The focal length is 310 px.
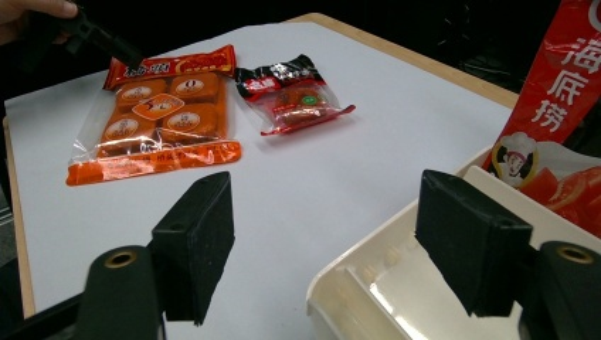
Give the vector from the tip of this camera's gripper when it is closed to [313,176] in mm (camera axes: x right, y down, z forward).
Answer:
(5, 0, 198)

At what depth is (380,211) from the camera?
0.278 meters

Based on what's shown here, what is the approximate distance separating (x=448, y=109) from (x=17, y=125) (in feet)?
1.792

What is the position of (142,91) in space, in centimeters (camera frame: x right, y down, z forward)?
(-20.6, -10.3, 40.2)

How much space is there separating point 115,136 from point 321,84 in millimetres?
259

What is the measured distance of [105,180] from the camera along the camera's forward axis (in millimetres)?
319

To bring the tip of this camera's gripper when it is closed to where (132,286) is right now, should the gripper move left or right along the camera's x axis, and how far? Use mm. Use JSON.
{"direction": "left", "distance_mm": 39}

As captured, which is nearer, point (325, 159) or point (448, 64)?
point (325, 159)

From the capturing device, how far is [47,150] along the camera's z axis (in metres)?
0.356

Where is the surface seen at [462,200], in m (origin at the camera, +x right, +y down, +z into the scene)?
(0.041, 0.008, 0.077)

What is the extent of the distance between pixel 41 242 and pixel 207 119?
19.3 centimetres

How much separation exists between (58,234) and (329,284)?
25.1 cm

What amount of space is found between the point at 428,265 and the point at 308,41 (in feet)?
1.405

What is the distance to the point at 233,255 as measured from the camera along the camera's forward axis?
0.831 feet

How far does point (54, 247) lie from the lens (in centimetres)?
26.6

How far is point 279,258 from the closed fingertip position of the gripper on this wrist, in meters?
0.154

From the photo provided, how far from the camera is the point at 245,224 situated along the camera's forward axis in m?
0.274

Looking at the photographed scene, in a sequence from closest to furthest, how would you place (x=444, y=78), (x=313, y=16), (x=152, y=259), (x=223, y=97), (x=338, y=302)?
(x=152, y=259) → (x=338, y=302) → (x=223, y=97) → (x=444, y=78) → (x=313, y=16)

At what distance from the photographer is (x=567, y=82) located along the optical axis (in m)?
0.184

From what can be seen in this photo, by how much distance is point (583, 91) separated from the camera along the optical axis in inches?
7.00

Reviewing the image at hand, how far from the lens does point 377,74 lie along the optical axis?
44.5 centimetres

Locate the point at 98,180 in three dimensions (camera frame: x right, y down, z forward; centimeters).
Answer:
(-20.9, 1.1, 31.8)

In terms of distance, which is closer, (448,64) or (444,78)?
(444,78)

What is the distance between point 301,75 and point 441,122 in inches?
7.58

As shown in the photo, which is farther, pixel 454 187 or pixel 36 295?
pixel 36 295

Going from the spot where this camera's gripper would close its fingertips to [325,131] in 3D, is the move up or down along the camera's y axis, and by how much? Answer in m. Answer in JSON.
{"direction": "up", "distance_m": 0.052}

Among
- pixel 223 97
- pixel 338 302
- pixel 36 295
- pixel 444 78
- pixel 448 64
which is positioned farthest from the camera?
pixel 448 64
